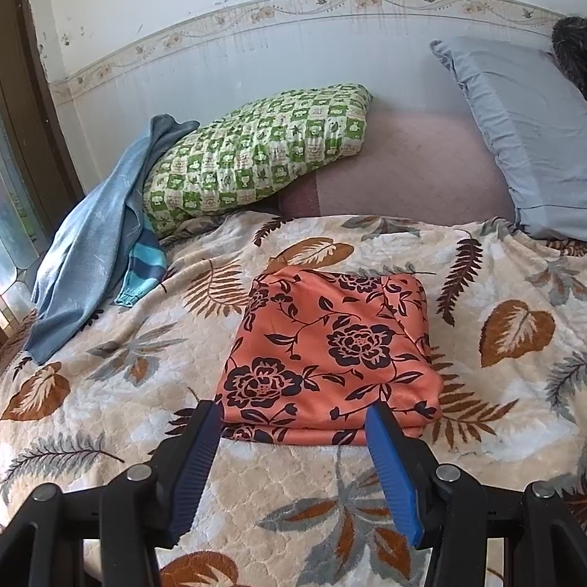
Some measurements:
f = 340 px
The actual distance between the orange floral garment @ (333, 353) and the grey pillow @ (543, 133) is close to 63 centimeters.
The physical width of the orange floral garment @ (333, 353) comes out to 23 centimeters.
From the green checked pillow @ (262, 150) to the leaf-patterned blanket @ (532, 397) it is 62 centimeters.
